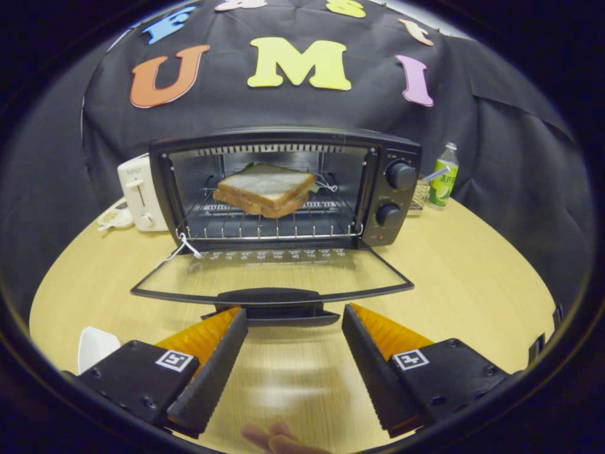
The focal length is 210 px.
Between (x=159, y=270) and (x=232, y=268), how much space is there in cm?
11.1

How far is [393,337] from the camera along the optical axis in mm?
90

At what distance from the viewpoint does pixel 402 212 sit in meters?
0.26

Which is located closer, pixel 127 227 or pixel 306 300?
pixel 306 300

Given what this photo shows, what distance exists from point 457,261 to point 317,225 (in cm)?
27.8

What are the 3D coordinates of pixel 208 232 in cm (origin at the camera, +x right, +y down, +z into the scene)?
(-13.2, 0.9, 27.1)

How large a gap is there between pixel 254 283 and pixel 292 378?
13.8 cm

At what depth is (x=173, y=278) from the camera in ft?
0.74

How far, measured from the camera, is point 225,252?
283 millimetres

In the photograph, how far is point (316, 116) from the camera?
57.3 centimetres

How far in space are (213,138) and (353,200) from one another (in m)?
0.19

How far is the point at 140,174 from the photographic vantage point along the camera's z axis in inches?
9.40

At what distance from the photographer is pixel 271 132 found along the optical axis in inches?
7.23

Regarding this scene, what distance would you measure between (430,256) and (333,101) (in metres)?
0.60

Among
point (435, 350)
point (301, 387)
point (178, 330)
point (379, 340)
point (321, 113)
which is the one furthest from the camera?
point (321, 113)

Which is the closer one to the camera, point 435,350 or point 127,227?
point 435,350

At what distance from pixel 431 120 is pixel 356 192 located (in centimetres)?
76.1

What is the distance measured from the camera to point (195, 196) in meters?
0.29

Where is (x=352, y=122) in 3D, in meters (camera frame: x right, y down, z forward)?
(0.170, -0.405, 0.596)

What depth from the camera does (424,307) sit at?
21.9cm

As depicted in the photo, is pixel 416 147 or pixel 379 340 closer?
pixel 379 340

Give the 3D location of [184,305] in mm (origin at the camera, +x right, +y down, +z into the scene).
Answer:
(-137, 103, 195)

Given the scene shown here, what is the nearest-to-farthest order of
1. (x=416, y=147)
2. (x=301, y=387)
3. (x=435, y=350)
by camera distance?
1. (x=435, y=350)
2. (x=301, y=387)
3. (x=416, y=147)
